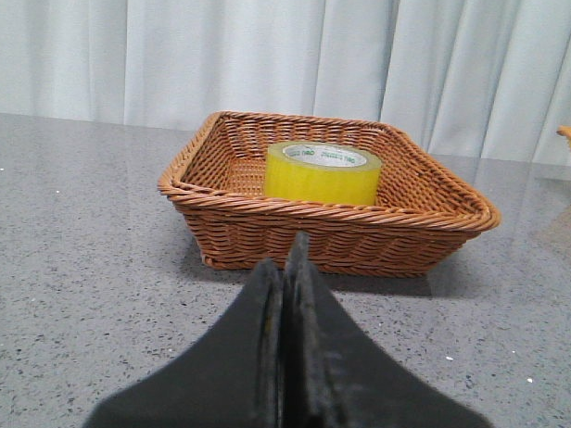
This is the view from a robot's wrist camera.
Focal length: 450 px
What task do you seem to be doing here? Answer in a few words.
Probably picking from or placing into a basket
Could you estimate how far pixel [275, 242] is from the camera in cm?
31.5 cm
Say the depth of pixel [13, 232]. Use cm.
36.8 cm
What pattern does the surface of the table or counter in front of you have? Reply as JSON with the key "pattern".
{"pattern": "speckled"}
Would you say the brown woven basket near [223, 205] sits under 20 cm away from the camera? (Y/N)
N
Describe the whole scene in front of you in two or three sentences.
A brown woven basket sits on a grey speckled surface, with a yellow roll that looks like tape inside it. My dark gripper reaches in from the bottom of the view. Behind the basket is a whitish curtain or panel with vertical folds, and part of an orange object shows at the right edge.
